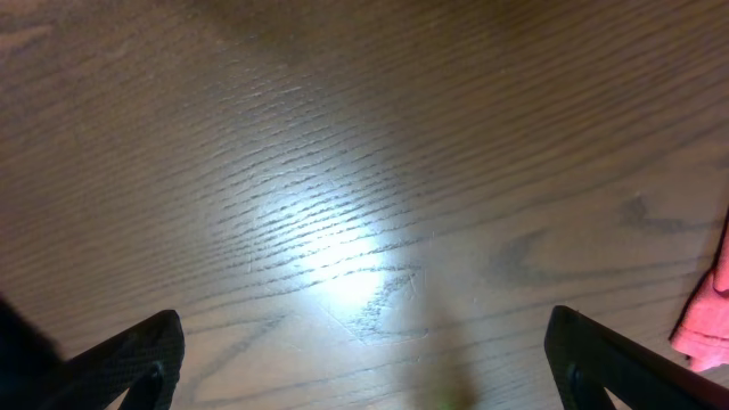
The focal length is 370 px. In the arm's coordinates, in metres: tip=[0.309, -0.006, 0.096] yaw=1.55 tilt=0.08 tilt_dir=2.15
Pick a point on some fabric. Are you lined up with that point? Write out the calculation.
Fabric: pixel (699, 341)
Going straight down, the gripper lands at: (348, 193)
Offset right in the picture ~ 0.231 m
Offset up in the picture ~ -0.106 m
Picture right, in the arm's axes = (cos(yaw), sin(yaw)) = (cos(1.55), sin(1.55)) = (0.021, 1.000)
Picture up, in the arm's axes = (-sin(yaw), cos(yaw)) = (-1.000, 0.021)
Move = offset right * picture right + offset up * picture up = 0.231 * (0.021, 1.000) + (-0.106) * (-1.000, 0.021) = (0.111, 0.229) m
Goal = tip + move = (0.309, -0.006) + (0.111, 0.229) = (0.420, 0.223) m
Length of the move = sqrt(0.111**2 + 0.229**2) = 0.254 m
Lined up (within 0.02 m)? 0.254 >= 0.02, so no
